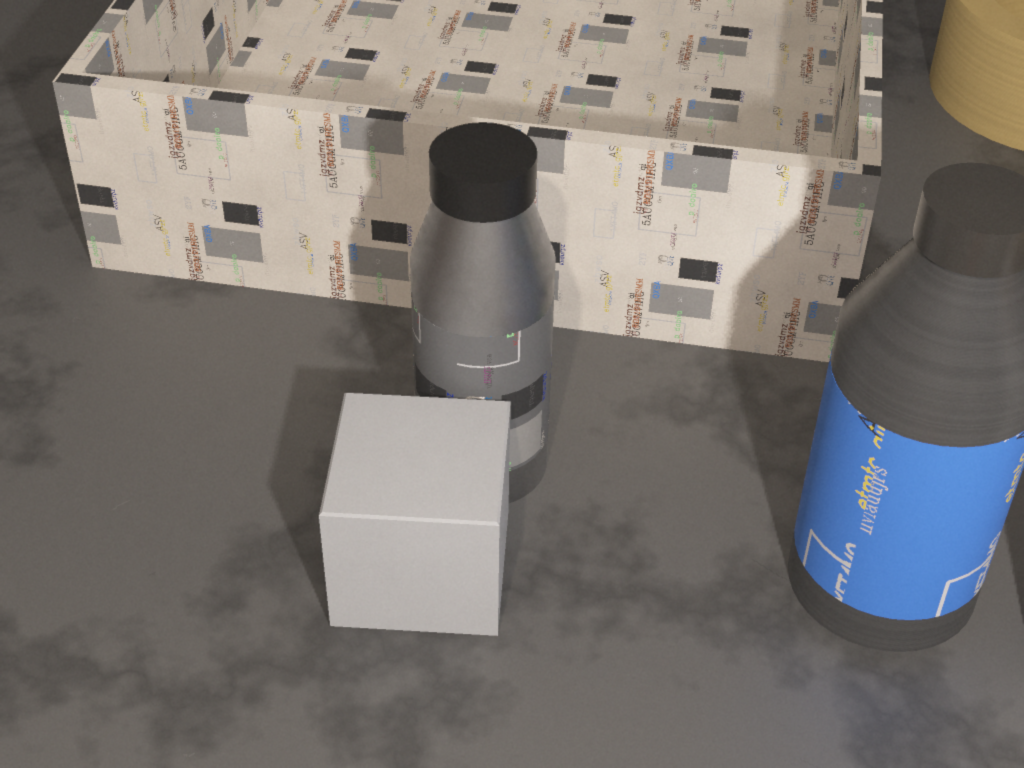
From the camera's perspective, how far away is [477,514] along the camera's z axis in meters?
0.420

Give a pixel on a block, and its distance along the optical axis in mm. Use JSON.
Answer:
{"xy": [417, 514], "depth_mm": 420}

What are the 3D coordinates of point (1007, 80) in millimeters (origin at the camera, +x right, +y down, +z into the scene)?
(203, -124, 629)

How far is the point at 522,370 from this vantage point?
454mm

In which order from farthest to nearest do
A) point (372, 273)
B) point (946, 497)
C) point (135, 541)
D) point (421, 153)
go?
point (372, 273) > point (421, 153) > point (135, 541) > point (946, 497)

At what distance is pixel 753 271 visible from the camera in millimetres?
522

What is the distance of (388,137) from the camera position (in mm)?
513

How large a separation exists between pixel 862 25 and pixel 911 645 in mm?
235

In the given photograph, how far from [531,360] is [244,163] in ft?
0.467

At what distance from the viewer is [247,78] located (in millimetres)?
670

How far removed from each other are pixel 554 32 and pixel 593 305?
206 mm

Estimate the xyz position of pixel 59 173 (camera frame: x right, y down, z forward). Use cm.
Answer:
(-18.3, -8.5, 62.0)

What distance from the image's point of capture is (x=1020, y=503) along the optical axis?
494mm

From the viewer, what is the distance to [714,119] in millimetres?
651

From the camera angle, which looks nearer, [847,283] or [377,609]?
[377,609]

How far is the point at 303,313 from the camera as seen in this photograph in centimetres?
55.8

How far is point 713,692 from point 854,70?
9.76 inches

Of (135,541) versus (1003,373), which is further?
(135,541)
